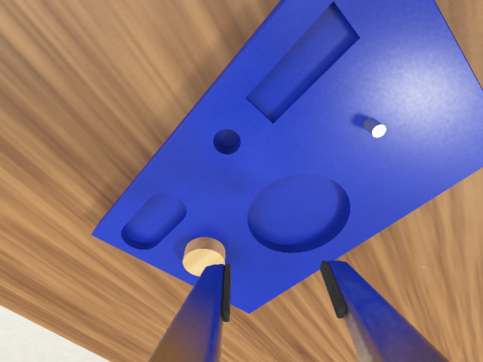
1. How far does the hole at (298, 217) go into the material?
0.2 inches
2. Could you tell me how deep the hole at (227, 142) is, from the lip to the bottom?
0.3 inches
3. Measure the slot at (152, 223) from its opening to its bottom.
0.2 inches
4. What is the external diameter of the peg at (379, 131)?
0.2 inches
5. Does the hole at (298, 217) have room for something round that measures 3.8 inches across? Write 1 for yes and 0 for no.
0
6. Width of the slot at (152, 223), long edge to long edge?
0.7 inches
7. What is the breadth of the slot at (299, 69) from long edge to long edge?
0.6 inches
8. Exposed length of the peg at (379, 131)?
0.3 inches
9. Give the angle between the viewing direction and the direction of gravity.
33°
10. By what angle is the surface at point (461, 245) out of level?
0°
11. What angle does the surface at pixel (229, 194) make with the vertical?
90°
